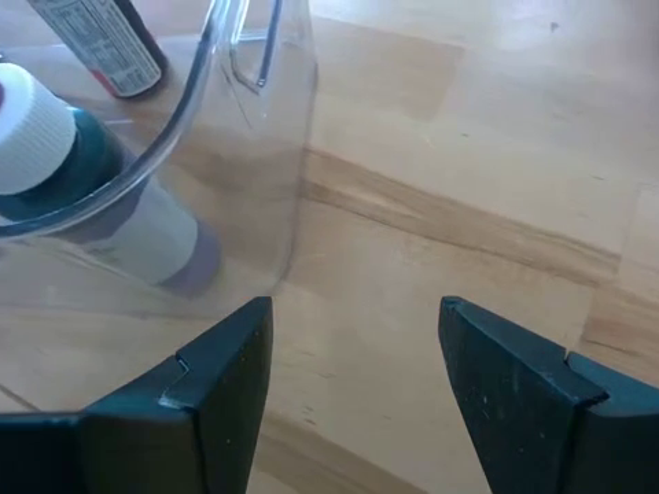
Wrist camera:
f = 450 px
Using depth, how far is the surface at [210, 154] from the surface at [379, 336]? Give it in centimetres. 11 centimetres.
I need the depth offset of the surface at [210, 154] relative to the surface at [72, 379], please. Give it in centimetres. 3 centimetres.
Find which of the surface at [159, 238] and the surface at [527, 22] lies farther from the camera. The surface at [527, 22].
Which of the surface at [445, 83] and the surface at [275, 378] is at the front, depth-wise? The surface at [275, 378].
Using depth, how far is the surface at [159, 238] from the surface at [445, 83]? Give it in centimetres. 14 centimetres.
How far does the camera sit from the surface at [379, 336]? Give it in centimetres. 16 centimetres.
